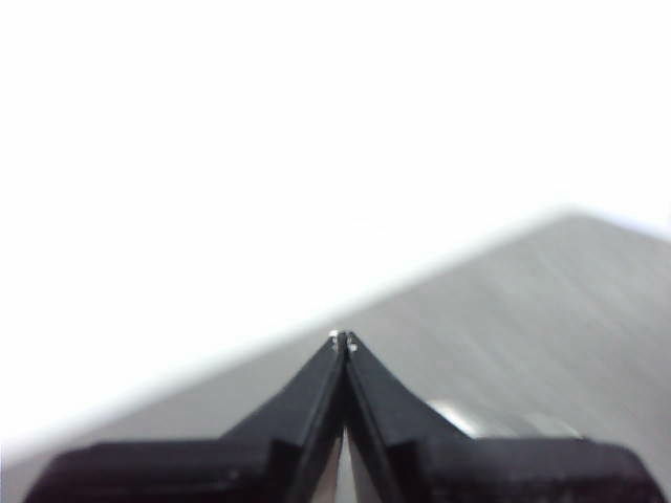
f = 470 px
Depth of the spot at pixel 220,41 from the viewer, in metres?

0.638 metres

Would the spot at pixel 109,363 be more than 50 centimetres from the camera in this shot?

Yes

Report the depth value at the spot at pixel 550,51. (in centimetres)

90.6 centimetres

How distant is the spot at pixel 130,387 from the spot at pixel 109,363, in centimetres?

5.2 centimetres

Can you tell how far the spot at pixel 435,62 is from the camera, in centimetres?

83.5 centimetres

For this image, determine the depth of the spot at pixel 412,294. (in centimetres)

91.7 centimetres

